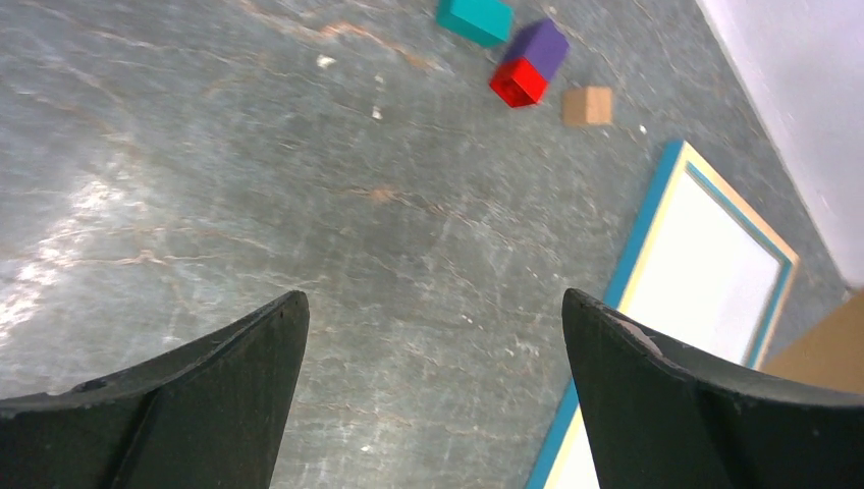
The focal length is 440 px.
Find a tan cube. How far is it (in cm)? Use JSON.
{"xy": [586, 102], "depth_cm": 36.6}
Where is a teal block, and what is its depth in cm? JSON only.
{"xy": [481, 22], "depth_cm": 31.1}
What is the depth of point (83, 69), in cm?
23.0
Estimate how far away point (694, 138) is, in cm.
49.0
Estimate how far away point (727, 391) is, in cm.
6.7
